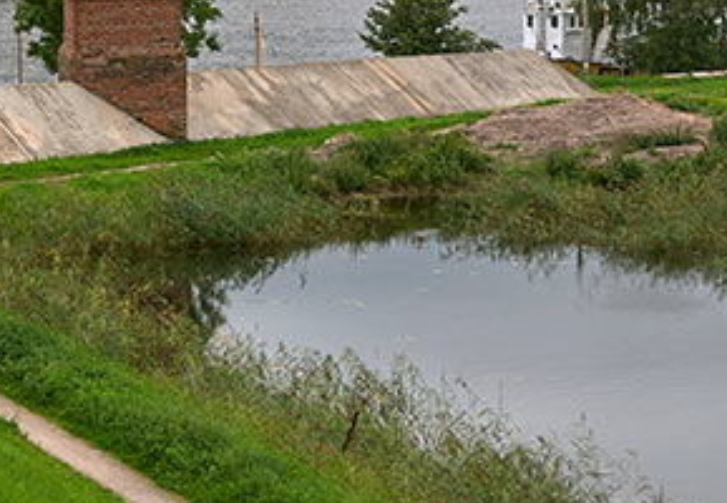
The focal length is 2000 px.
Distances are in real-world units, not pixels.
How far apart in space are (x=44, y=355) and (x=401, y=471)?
459 centimetres

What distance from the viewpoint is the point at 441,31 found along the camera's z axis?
66787 millimetres

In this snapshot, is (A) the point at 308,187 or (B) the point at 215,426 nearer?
(B) the point at 215,426

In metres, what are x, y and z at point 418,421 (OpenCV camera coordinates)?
(0.61, 1.88, 22.44)

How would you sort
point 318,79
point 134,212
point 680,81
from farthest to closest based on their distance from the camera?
1. point 680,81
2. point 318,79
3. point 134,212

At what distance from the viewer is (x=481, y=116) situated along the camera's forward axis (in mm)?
43360

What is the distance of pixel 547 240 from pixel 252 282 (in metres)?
6.17

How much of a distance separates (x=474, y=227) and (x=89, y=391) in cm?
1686

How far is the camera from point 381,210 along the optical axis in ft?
123

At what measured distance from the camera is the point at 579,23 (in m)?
73.0

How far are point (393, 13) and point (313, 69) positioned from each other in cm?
2463

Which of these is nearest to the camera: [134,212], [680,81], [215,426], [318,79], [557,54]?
[215,426]

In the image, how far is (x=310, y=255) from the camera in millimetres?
34474

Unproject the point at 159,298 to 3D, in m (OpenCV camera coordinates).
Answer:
(-3.08, 0.71, 30.16)

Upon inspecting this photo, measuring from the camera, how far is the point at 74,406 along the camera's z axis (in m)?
20.0

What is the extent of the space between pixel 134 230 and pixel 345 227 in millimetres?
4685

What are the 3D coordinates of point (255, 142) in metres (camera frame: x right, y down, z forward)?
(-2.14, -2.16, 39.42)

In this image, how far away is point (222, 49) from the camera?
71.8 m

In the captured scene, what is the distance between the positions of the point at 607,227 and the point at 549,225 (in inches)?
40.3

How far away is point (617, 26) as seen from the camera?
71469 mm

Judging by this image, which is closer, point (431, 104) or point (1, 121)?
point (1, 121)

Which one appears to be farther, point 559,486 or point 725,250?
point 725,250

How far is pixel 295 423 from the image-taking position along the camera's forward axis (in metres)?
21.2
